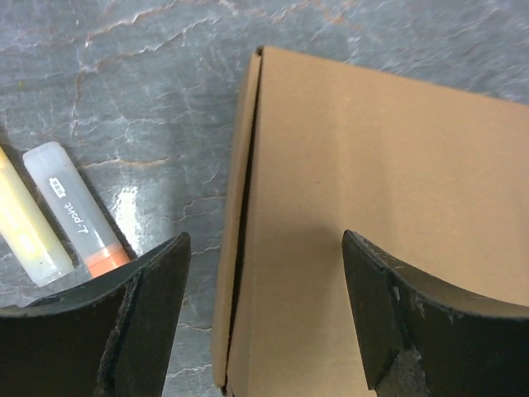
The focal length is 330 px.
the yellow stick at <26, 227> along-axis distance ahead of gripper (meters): 0.028
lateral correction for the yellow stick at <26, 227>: left
